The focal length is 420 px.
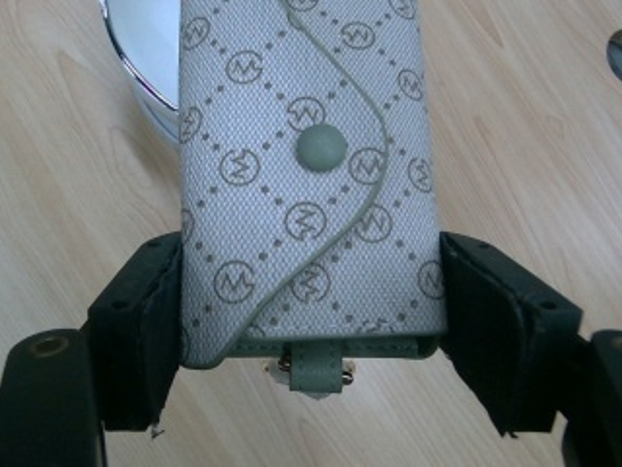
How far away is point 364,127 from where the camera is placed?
86 mm

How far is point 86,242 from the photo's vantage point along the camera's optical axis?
0.789 feet

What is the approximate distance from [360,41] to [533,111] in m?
0.293

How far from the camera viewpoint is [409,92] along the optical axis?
0.300 ft

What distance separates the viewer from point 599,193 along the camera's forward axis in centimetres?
33.9

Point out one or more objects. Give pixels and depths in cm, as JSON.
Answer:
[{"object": "grey monogrammed key pouch", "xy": [308, 183], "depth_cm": 8.2}]

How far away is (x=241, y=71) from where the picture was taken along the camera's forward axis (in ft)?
0.278

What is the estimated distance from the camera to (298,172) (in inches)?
3.24

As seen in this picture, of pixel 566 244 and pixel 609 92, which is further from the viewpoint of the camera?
pixel 609 92

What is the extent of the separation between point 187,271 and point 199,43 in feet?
0.154

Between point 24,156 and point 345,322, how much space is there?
244 millimetres

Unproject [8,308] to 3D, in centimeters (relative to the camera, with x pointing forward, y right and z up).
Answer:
(22.6, -17.2, -4.3)

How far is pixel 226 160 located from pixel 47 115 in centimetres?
22.3

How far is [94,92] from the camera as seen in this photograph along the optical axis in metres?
0.251

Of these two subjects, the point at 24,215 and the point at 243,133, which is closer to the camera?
the point at 243,133

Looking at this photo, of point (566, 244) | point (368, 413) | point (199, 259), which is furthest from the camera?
point (566, 244)

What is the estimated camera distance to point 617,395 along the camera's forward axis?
58mm

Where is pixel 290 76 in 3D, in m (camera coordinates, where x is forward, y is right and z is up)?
(0.086, -0.004, 0.032)
